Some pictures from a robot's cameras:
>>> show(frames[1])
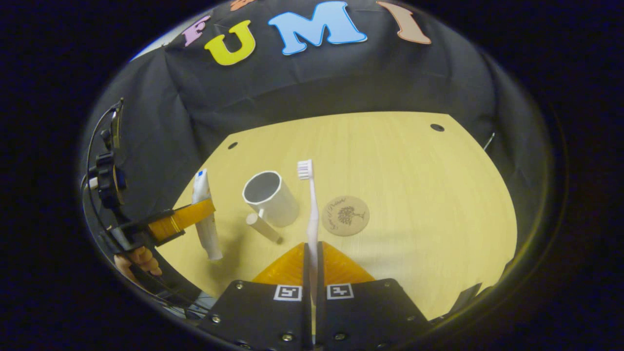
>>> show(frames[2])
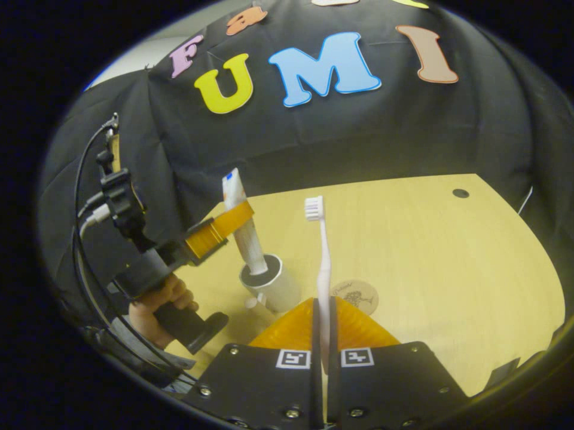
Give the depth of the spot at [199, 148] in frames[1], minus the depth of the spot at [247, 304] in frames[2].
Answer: 25.7 inches
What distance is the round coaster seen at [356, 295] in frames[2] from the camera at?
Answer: 10.4 inches
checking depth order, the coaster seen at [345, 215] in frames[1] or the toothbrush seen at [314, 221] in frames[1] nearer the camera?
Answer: the toothbrush
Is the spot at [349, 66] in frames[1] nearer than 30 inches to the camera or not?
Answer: yes
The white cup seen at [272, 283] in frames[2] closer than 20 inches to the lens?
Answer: yes
